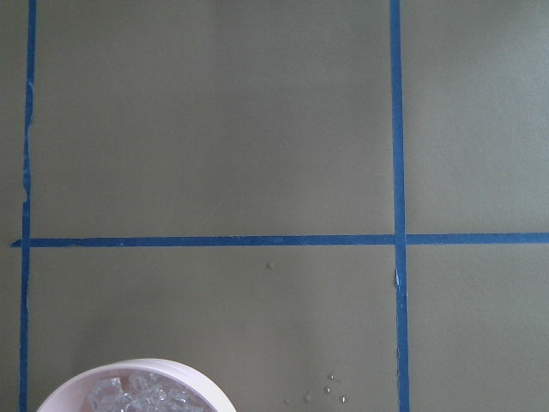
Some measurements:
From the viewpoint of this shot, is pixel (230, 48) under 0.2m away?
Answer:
no
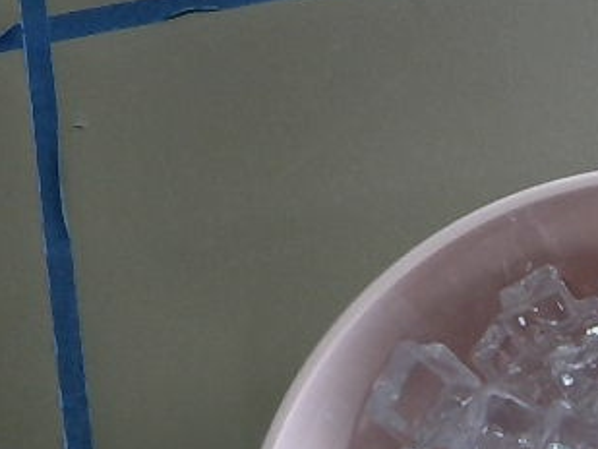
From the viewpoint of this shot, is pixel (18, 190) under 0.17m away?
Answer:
no
